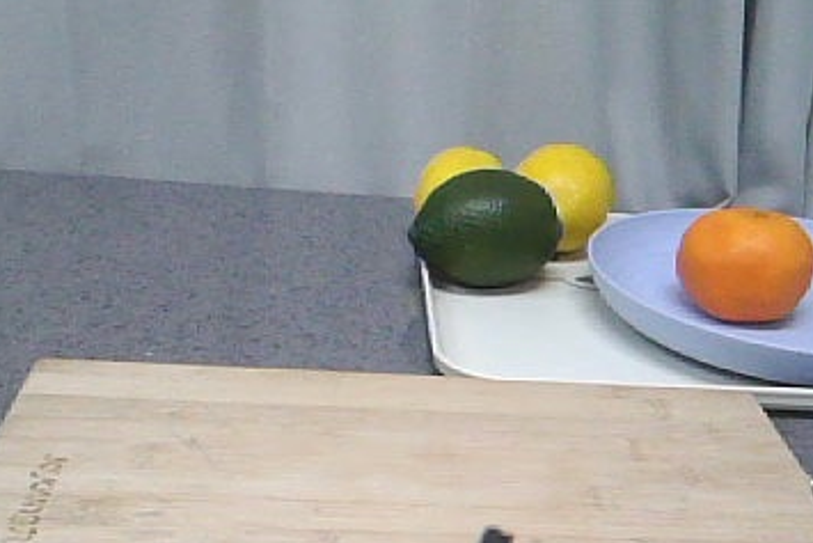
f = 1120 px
(1) I want to know how far the tray seen at (x=543, y=331) is from the camera.
Solution: roughly 61.8 cm
(2) Work out how far the tray seen at (x=543, y=331) is from the green fruit seen at (x=488, y=227).
Solution: roughly 6.5 cm
(3) What's the z-distance of the green fruit seen at (x=488, y=227) from the camera?
Solution: roughly 62.3 cm
(4) What does the green fruit seen at (x=488, y=227) measure across?
Solution: roughly 7.6 cm
